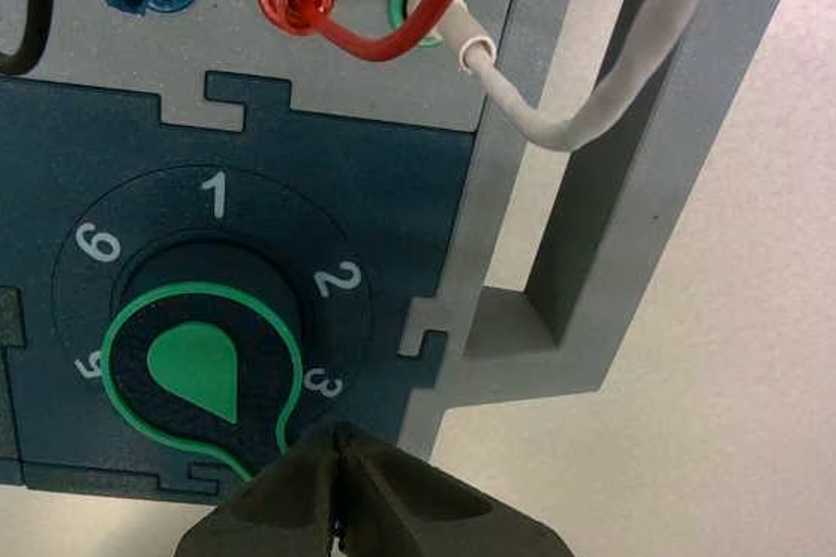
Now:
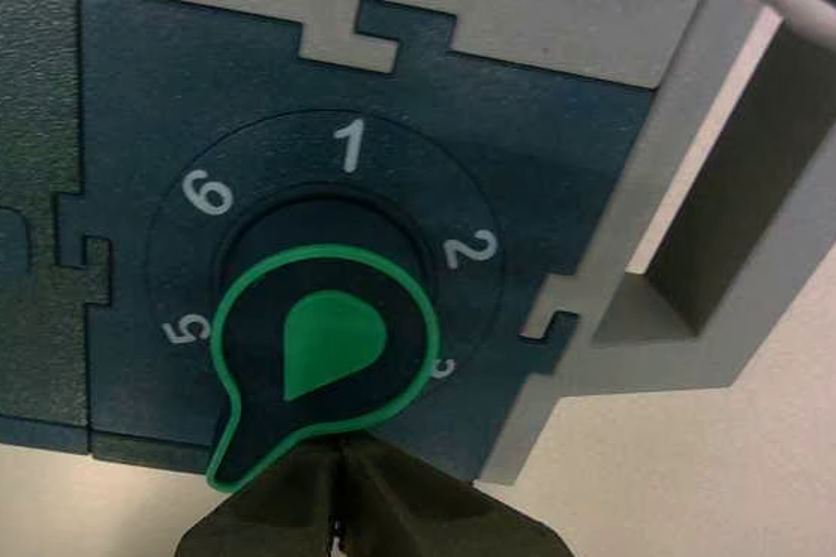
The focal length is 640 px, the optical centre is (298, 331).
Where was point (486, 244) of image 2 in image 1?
[351, 274]
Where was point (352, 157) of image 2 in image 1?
[220, 205]
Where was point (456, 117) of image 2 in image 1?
[305, 166]
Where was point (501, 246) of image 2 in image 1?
[364, 275]
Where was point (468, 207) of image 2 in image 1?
[328, 242]
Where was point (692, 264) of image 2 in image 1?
[553, 281]
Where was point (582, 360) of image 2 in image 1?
[457, 373]
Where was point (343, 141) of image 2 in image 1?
[210, 191]
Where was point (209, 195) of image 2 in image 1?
[99, 244]
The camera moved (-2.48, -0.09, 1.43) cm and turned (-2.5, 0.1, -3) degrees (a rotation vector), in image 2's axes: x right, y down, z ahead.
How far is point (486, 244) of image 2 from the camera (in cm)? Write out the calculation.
Match in image 1: (351, 274)
Lens distortion: small
With the camera's turn undone = (351, 274) rotated by (2.5, -0.1, 3) degrees = (354, 249)
Shift in x = 354 - 486 = -132 px
Pixels from centre = 354 - 298 = 56 px
Depth = (focal length * move right - pixels from centre * move ahead) / shift = (640 * (-2.48) - 56 * 1.43) / (-132) = (-1587.2 - 80.08) / (-132) = -1667.28 / (-132) = 12.6 cm
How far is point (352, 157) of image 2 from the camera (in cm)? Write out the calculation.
Match in image 1: (220, 205)
Lens distortion: small
With the camera's turn undone = (220, 205) rotated by (2.5, -0.1, 3) degrees = (226, 172)
Shift in x = 226 - 352 = -126 px
Pixels from centre = 226 - 298 = -72 px
Depth = (focal length * move right - pixels from centre * move ahead) / shift = (640 * (-2.48) - (-72) * 1.43) / (-126) = (-1587.2 - (-102.96)) / (-126) = -1484.24 / (-126) = 11.8 cm
